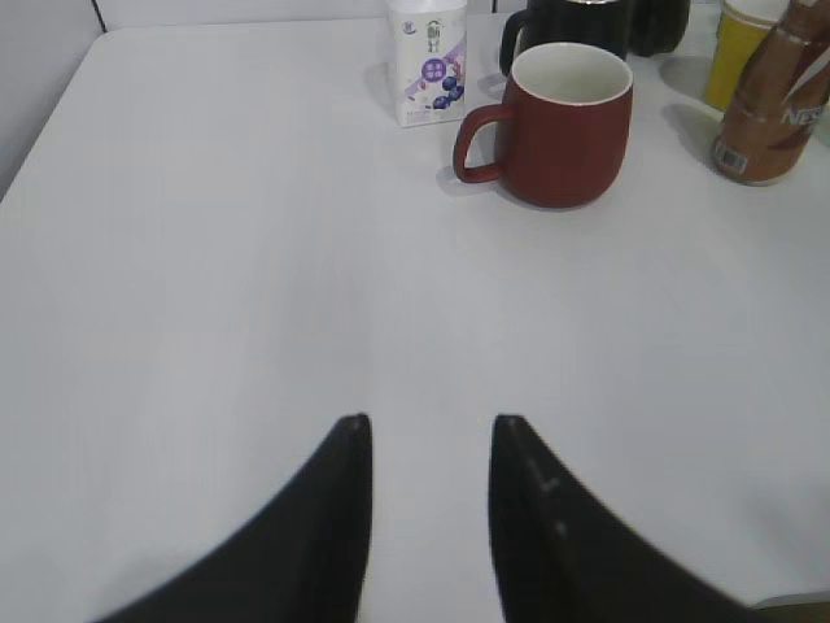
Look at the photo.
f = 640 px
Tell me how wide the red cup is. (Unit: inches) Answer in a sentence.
The estimated width of the red cup is 3.4 inches.
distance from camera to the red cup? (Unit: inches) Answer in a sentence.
The red cup is at a depth of 15.3 inches.
